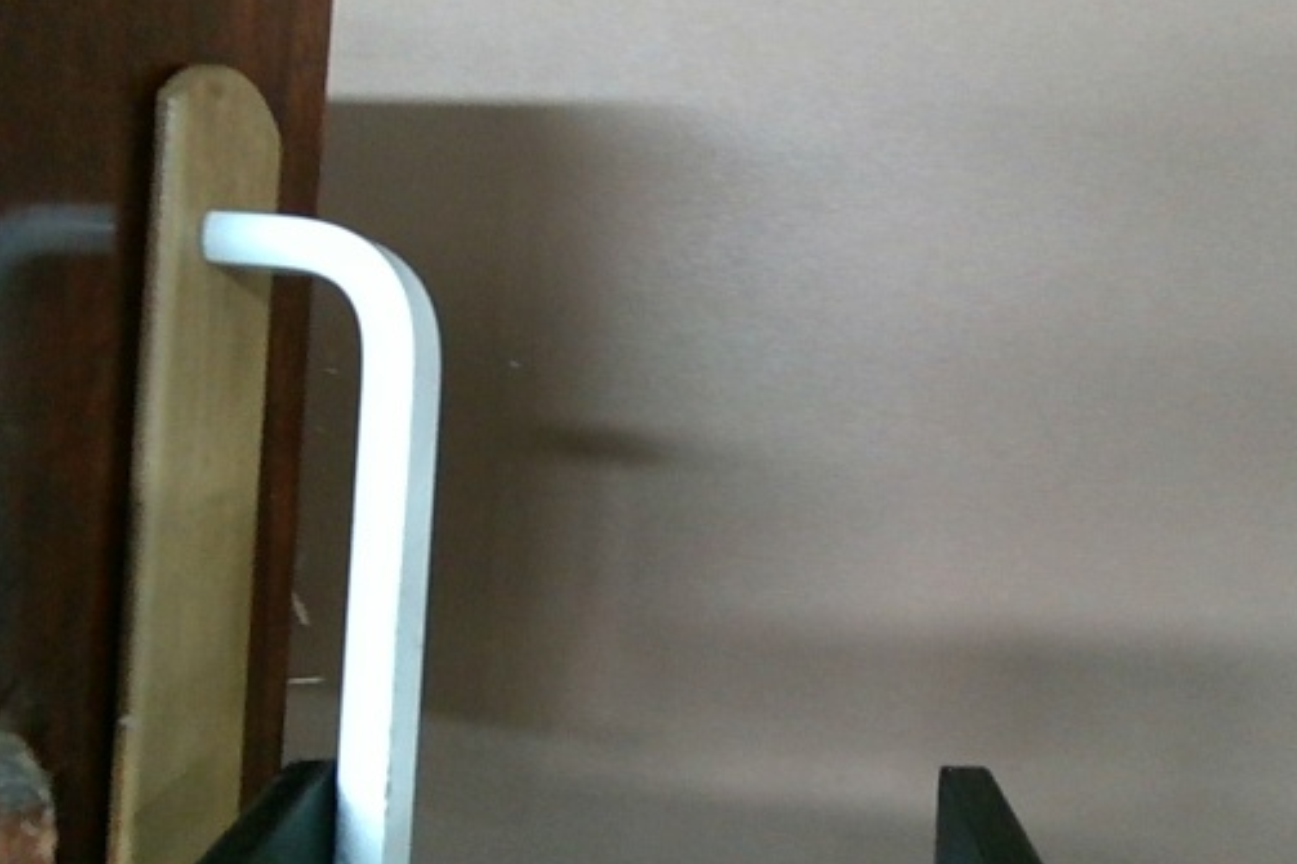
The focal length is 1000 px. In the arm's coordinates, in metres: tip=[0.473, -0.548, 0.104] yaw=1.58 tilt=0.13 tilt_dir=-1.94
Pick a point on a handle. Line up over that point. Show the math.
Handle: at (388, 609)
Where the gripper would land: (724, 619)
Gap right in the image ≈ -0.030 m
Gap up in the image ≈ 0.036 m
Image right, in the arm's axes = (cos(yaw), sin(yaw)) = (cos(1.58), sin(1.58)) = (-0.009, 1.000)
Image up, in the arm's axes = (-sin(yaw), cos(yaw)) = (-1.000, -0.009)
Move = gap right * image right + gap up * image up = -0.030 * (-0.009, 1.000) + 0.036 * (-1.000, -0.009) = (-0.036, -0.030) m
Goal = tip + move = (0.473, -0.548) + (-0.036, -0.030) = (0.437, -0.578) m
Distance to move = sqrt((-0.036)^2 + (-0.030)^2) = 0.047 m
Lined up already (within 0.02 m)? 0.047 >= 0.02, so no
